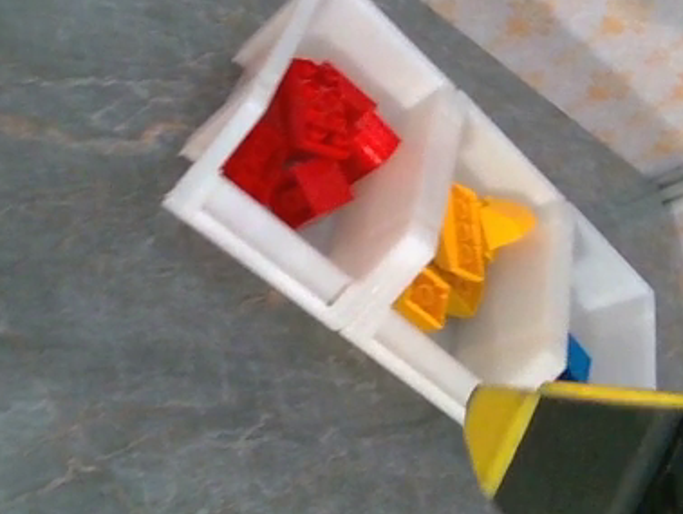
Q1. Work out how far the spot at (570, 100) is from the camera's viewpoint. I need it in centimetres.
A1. 81.3

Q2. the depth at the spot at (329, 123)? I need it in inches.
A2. 16.7

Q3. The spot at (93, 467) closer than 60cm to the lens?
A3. Yes.

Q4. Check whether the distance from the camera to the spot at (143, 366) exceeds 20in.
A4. No.

